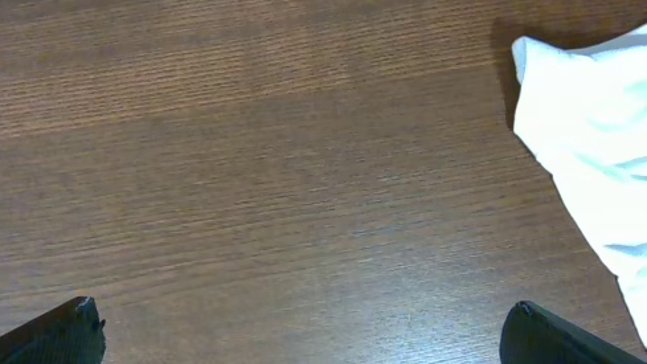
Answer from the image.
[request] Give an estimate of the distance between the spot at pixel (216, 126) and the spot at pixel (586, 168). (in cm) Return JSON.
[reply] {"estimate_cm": 23.6}
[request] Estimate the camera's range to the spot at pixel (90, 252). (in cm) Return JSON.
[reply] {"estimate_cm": 24.3}
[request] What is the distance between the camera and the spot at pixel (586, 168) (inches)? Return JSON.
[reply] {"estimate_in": 11.1}
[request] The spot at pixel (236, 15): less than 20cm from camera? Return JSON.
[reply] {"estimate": false}
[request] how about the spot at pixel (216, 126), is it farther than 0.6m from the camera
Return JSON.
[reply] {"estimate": false}
